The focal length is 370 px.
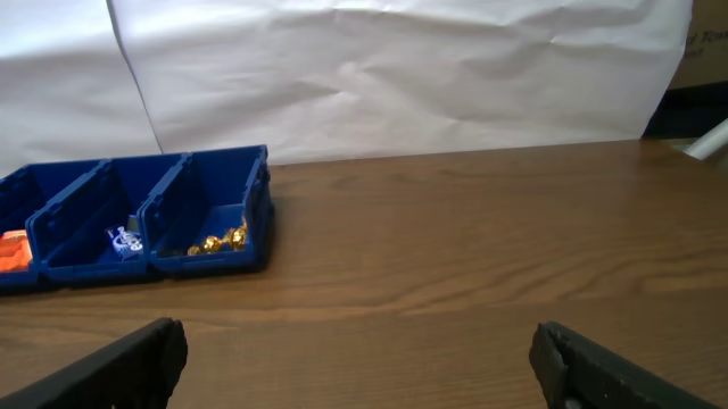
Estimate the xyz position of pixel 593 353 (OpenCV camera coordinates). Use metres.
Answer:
(0.048, 0.030, 0.077)

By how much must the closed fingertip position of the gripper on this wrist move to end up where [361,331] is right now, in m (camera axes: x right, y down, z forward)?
(-0.001, 0.073, 0.212)

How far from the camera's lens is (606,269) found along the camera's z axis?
0.360 meters

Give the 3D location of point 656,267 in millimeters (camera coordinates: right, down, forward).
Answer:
(287, 58, 359)

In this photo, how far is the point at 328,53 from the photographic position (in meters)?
0.522

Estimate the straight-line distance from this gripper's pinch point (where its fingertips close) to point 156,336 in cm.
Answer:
4.9

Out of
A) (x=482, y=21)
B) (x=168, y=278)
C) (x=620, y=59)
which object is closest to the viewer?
(x=168, y=278)

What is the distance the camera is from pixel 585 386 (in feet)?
0.257

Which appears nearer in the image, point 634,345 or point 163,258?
point 634,345

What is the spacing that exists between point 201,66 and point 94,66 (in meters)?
0.146

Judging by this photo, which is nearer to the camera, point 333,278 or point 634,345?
point 634,345

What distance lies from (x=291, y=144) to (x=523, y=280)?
0.398 meters

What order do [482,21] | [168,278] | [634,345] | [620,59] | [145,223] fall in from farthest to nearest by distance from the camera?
[620,59], [482,21], [168,278], [145,223], [634,345]

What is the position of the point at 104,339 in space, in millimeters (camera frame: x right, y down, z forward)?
(-222, 113, 318)

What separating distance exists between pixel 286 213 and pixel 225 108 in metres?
0.199

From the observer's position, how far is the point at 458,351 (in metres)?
0.289

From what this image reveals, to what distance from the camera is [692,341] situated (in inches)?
11.24

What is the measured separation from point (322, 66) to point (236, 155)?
180 mm

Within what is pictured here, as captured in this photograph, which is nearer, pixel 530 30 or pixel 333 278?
pixel 333 278

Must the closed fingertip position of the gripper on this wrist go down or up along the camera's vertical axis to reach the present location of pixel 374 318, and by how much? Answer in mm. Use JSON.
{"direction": "down", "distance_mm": 65}

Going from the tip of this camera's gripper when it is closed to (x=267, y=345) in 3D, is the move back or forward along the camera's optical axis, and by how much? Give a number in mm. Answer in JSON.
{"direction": "forward", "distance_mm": 203}

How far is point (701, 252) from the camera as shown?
37.4cm

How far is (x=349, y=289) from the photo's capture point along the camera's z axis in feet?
1.168

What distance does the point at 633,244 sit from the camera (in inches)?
15.38

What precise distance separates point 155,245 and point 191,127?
0.271 meters

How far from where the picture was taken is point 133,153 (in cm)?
58.4

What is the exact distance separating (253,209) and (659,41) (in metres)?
0.628
